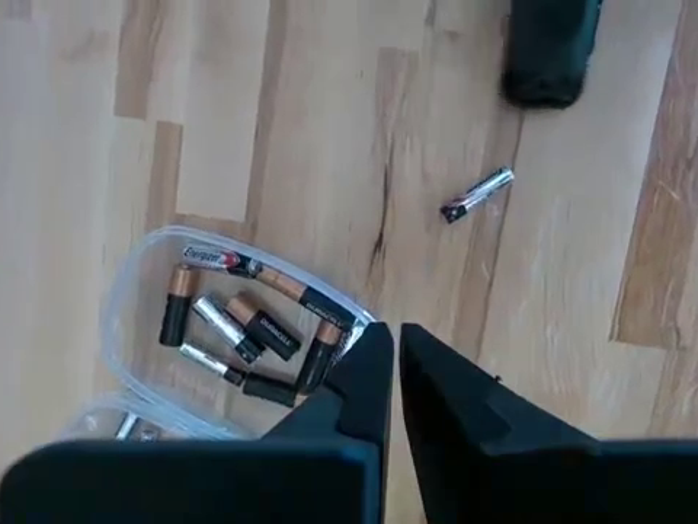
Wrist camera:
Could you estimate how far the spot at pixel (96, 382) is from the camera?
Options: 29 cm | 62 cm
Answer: 29 cm
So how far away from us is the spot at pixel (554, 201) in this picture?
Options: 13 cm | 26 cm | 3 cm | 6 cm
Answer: 26 cm
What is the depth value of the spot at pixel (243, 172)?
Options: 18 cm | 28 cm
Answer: 28 cm
